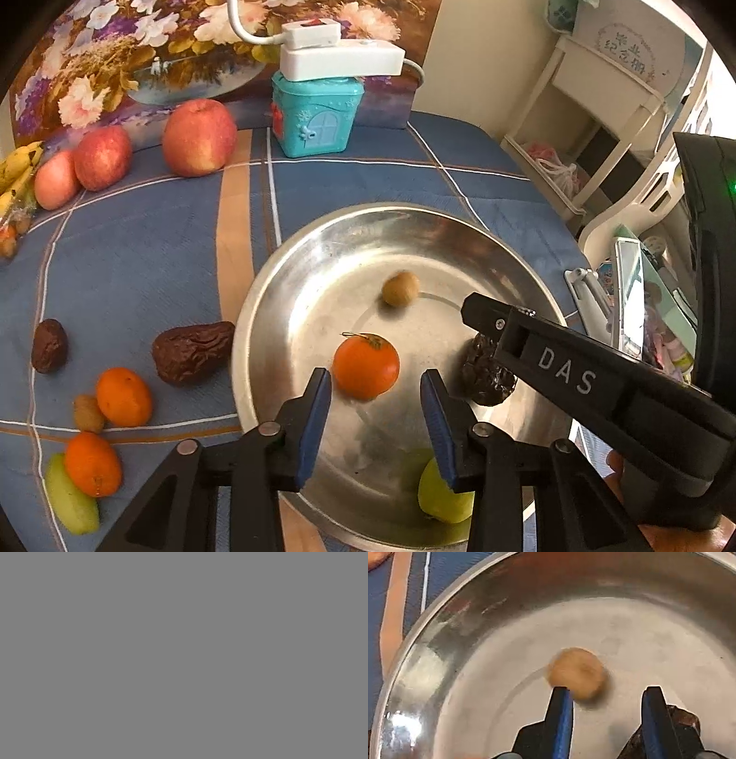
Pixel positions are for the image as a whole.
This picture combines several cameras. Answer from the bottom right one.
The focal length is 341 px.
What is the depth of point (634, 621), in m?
0.173
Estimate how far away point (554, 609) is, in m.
0.187
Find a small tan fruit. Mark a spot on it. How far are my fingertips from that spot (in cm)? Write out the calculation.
Where the fingertips would meet: at (606, 702), depth ≈ 12.9 cm
Small tan fruit: at (578, 667), depth ≈ 16.1 cm
Ahead = object depth - fingertip depth = 16.1 - 12.9 = 3.2 cm
Right of the fingertips ≈ -1.3 cm
Down from the fingertips ≈ -0.9 cm
Distance = √(ahead² + right² + down²) = √(3.2² + (-1.3)² + (-0.9)²) = 3.6 cm
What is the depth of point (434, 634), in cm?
17.7
